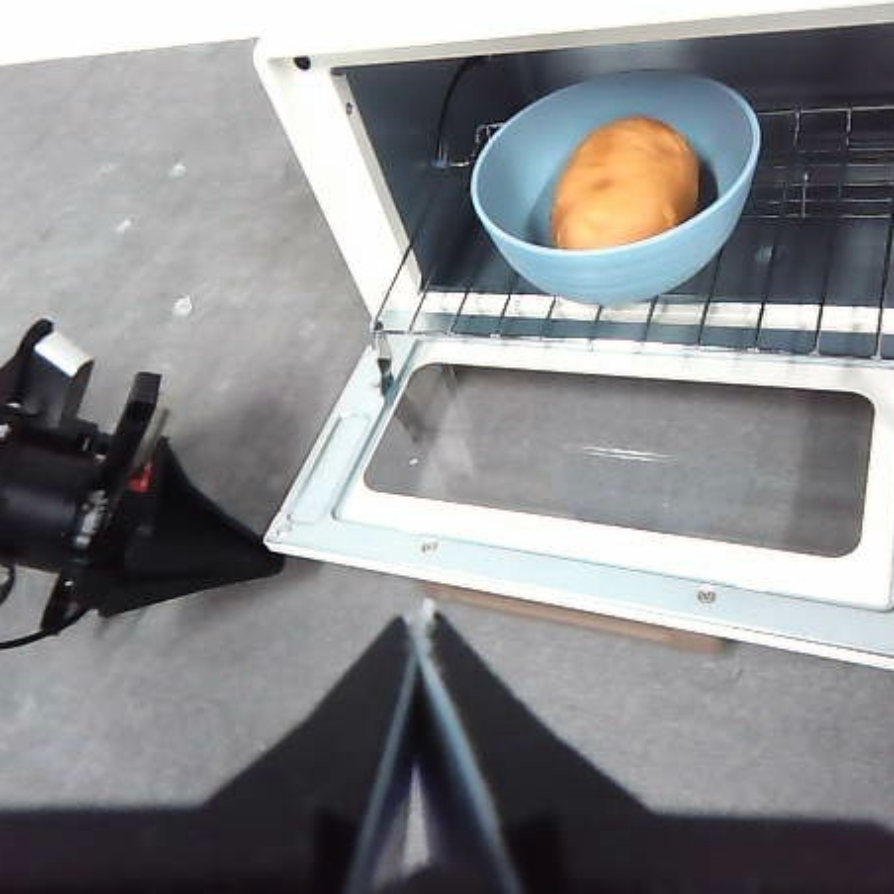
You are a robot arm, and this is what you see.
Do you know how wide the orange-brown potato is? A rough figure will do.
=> 6 cm
